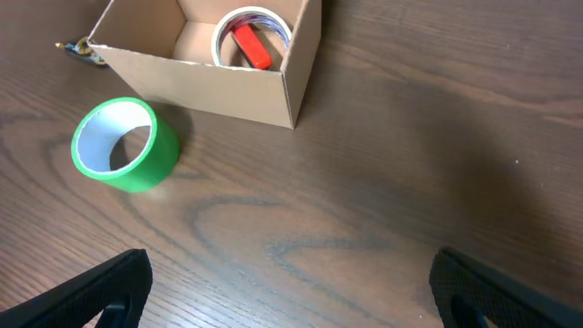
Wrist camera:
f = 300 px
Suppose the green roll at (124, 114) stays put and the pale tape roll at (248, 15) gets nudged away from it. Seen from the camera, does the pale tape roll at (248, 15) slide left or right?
right
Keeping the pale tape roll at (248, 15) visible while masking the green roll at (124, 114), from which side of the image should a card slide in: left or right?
left
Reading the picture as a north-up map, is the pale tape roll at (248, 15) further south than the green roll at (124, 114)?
no
